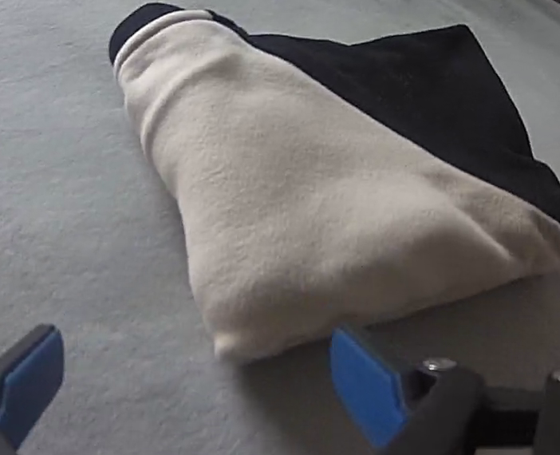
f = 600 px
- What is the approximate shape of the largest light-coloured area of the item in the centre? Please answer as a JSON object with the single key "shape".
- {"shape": "triangular"}
- What depth would a depth sensor at the camera report for the point at (87, 259)? (Unit: mm)
- Depth: 237 mm.
- Depth estimate for the point at (147, 124), please. (Unit: mm)
- Roughly 263 mm from the viewpoint.
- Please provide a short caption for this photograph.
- A cream and black piece of soft fabric lies on a pale grey surface in front of blue-tipped gripper fingers.
- Along the viewing direction, how far away is the point at (228, 393)? (Unit: mm)
- It's 221 mm away.
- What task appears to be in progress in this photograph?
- Handling or folding fabric
